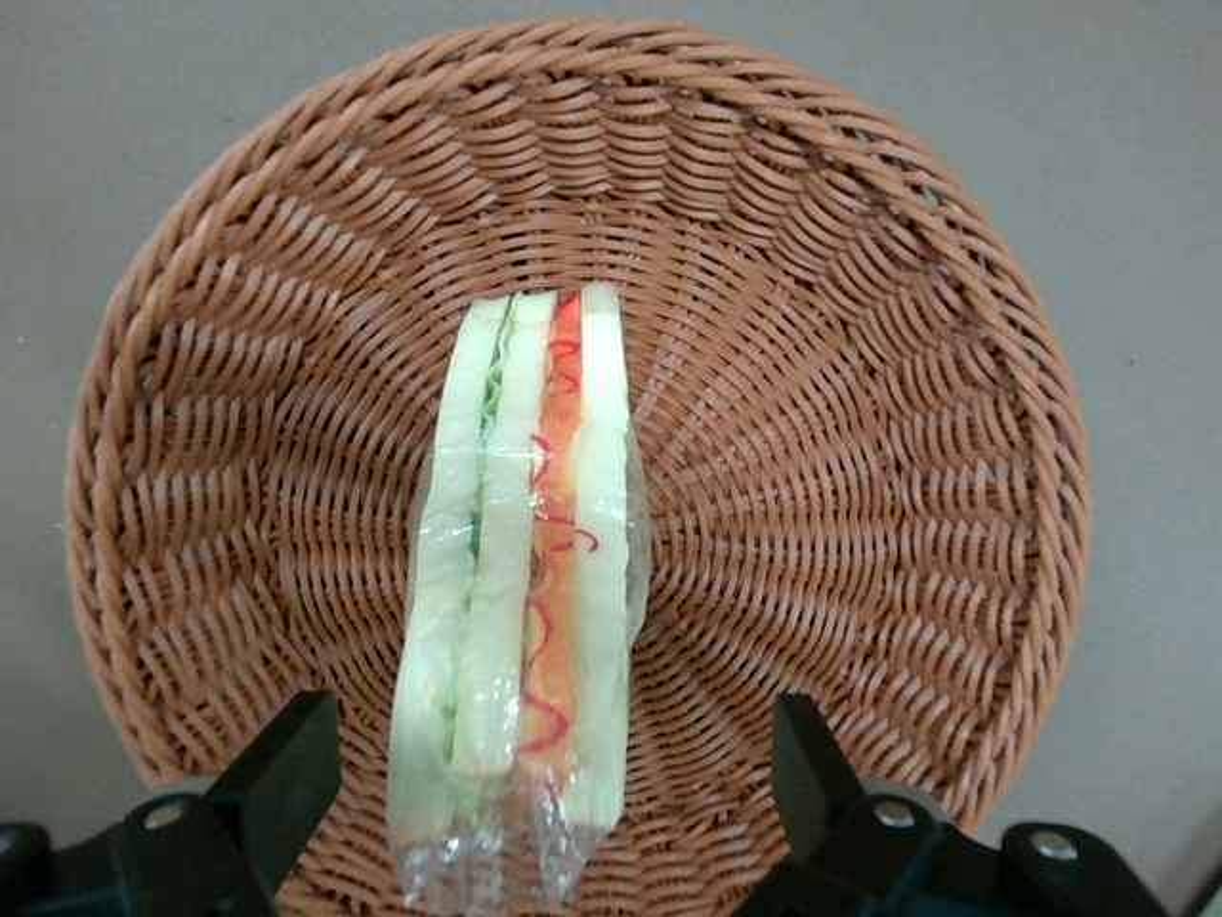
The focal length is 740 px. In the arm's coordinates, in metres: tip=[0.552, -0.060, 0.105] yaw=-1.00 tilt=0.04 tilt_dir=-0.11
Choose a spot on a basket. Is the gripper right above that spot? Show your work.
Basket: at (867, 411)
Going straight down, the gripper lands at: (561, 705)
Offset right in the picture ≈ 0.099 m
Offset up in the picture ≈ 0.059 m
Picture right, in the arm's axes = (cos(yaw), sin(yaw)) = (cos(-1.00), sin(-1.00)) = (0.540, -0.841)
Picture up, in the arm's axes = (-sin(yaw), cos(yaw)) = (0.841, 0.540)
Move = offset right × picture right + offset up × picture up = 0.099 × (0.540, -0.841) + 0.059 × (0.841, 0.540) = (0.103, -0.051) m
Goal = tip + move = (0.552, -0.060) + (0.103, -0.051) = (0.655, -0.111) m
Length of the move = √(0.103² + (-0.051)²) = 0.115 m
Lined up (within 0.02 m)? 0.115 ≥ 0.02, so no
